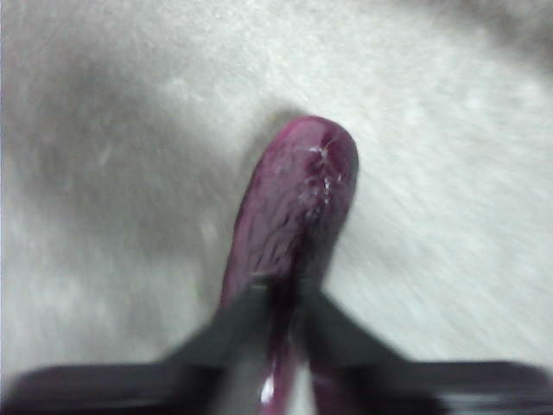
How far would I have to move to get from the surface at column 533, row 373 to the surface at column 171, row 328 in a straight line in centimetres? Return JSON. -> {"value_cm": 15.3}
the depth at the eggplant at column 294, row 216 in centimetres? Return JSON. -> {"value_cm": 13.8}
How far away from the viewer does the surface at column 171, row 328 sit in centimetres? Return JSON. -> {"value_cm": 17.8}
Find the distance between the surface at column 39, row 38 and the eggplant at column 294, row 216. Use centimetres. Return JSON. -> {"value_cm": 15.9}
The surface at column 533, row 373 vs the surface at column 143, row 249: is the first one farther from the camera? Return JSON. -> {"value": false}
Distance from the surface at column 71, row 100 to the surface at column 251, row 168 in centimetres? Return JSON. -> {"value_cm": 9.2}
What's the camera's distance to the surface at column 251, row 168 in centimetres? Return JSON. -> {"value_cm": 18.5}
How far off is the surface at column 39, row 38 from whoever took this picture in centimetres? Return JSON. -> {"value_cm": 19.1}
